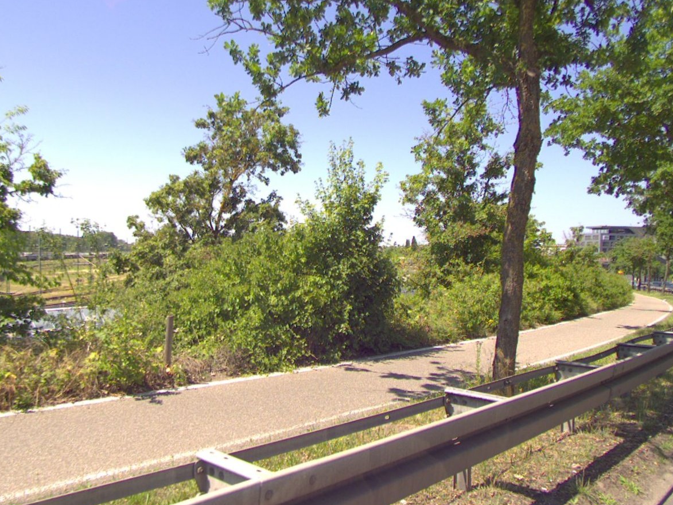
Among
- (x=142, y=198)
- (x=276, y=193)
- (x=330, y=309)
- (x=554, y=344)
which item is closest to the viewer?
(x=330, y=309)

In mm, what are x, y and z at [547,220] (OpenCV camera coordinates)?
(8138, -1181, 23893)

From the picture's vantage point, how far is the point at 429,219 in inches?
689

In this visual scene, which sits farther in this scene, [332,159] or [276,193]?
[276,193]

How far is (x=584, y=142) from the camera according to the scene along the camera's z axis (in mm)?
16332

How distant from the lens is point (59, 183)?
915 cm

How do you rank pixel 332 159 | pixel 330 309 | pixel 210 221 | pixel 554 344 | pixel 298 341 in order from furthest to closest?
pixel 210 221 > pixel 554 344 > pixel 332 159 > pixel 330 309 > pixel 298 341

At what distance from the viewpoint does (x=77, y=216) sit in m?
7.21

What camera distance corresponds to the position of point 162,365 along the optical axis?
6046 millimetres

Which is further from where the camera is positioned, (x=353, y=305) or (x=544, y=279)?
(x=544, y=279)

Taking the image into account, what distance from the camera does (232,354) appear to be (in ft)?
23.4

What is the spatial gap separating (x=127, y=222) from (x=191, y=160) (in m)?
2.71

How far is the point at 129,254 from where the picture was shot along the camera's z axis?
49.6ft

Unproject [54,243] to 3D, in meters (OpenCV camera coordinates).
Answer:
(-3.54, -0.13, 6.77)

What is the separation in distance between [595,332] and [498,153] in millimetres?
6848

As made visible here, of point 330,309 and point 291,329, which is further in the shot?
point 330,309

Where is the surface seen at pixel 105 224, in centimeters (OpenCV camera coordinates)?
(-314, -38, 744)

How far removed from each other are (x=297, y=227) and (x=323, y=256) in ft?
1.91

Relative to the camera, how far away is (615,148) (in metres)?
14.3

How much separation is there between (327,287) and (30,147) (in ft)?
17.4

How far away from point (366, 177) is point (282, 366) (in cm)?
361

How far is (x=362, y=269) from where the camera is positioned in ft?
29.3

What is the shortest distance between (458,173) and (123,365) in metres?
14.3
